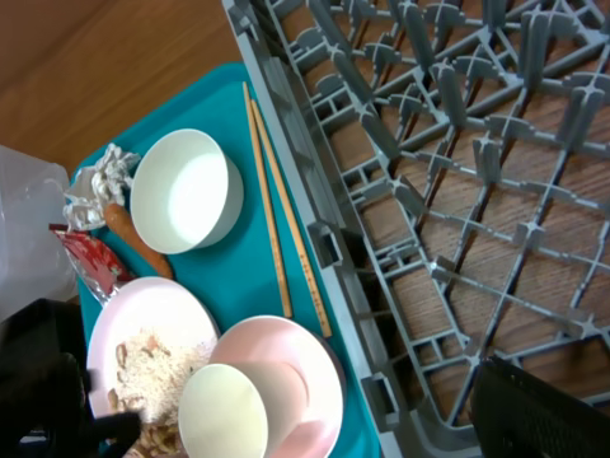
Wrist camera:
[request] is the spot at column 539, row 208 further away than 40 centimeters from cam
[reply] No.
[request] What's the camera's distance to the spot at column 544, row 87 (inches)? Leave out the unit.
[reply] 11.6
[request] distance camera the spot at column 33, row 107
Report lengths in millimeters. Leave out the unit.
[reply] 599
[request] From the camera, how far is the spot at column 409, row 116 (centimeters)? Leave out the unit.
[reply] 33.1
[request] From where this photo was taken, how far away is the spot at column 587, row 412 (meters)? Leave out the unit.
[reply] 0.070
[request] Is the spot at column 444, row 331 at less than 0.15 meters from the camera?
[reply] No.
